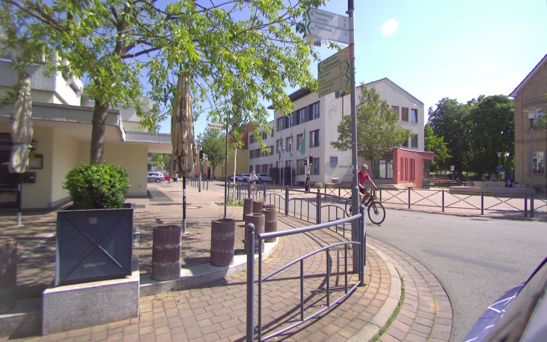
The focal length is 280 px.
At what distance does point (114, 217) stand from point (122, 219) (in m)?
0.42

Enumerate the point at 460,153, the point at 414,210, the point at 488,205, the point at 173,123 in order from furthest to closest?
the point at 460,153 > the point at 488,205 > the point at 414,210 > the point at 173,123

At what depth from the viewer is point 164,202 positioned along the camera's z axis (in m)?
12.1

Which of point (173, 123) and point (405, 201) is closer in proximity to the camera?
point (173, 123)

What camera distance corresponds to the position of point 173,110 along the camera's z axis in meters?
6.14

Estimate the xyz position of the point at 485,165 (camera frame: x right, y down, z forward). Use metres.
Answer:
(33.50, -0.34, 43.89)

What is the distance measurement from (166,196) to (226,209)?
5943 millimetres

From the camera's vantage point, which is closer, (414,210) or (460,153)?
(414,210)

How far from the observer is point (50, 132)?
9739mm

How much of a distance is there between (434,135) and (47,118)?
4604cm

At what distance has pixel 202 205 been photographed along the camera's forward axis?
36.9 ft

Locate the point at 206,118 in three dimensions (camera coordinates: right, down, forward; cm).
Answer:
(-196, -149, 882)

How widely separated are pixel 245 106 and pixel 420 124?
122 ft

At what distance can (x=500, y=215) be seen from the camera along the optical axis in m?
12.3

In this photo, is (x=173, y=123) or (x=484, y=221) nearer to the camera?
(x=173, y=123)

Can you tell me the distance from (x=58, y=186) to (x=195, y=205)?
16.6 feet

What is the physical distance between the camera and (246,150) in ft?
214

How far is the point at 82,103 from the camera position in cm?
1408

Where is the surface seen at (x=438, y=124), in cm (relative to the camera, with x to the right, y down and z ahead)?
(2938, -730, 4935)

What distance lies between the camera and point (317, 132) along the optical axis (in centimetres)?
3597

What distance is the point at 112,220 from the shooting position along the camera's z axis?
7.47m

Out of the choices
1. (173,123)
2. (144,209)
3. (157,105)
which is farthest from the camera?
(144,209)

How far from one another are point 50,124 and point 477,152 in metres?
55.7
